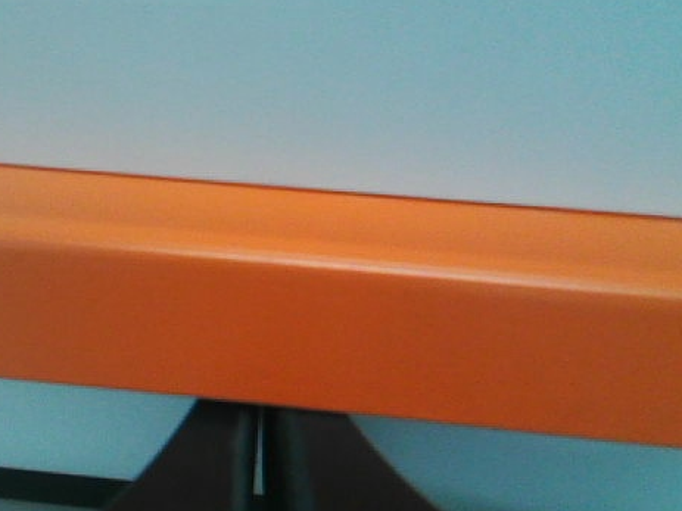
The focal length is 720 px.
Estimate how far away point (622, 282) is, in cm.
8.6
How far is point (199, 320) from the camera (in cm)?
9.1
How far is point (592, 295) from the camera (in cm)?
8.5
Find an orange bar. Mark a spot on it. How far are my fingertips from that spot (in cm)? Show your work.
Where the fingertips would meet: pixel (265, 402), depth: about 12.0 cm
Orange bar: pixel (548, 321), depth: about 8.6 cm
Ahead = object depth - fingertip depth = 8.6 - 12.0 = -3.4 cm
Right of the fingertips: about 3.3 cm
Down from the fingertips: about -1.8 cm
Distance = sqrt(ahead^2 + right^2 + down^2) = sqrt((-3.4)^2 + 3.3^2 + (-1.8)^2) = 5.1 cm
